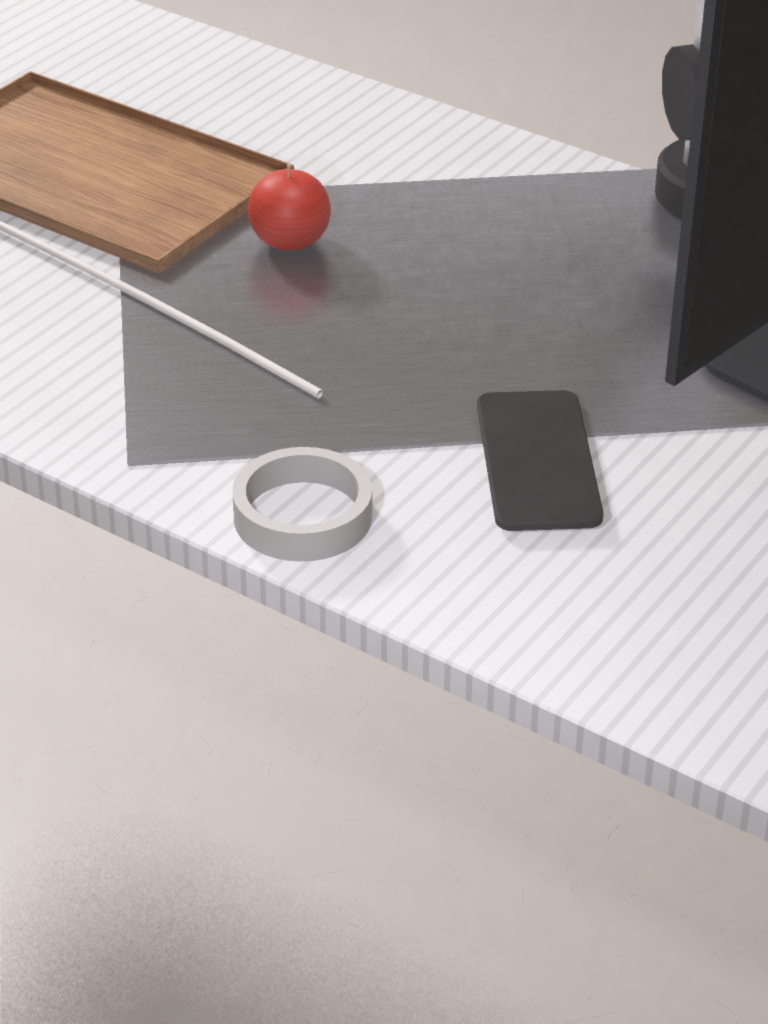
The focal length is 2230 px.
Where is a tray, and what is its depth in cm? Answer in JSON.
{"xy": [118, 173], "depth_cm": 185.4}
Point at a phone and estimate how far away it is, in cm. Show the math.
Position in the image: (538, 461)
Edge pixels: (487, 468), (589, 452)
Size in the image = √((589 - 487)² + (468 - 452)²) = 103 px
True size ≈ 7.3 cm
Distance = focal length × true size / size in the image = 2230 × 7.3 / 103 = 158.0 cm
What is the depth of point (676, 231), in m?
1.794
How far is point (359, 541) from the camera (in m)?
1.489
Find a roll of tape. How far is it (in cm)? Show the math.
Position in the image: (309, 535)
Edge pixels: (233, 504), (371, 504)
Size in the image = 371 - 233 = 138 px
True size ≈ 9.2 cm
Distance = focal length × true size / size in the image = 2230 × 9.2 / 138 = 148.7 cm
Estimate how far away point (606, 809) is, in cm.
257.8
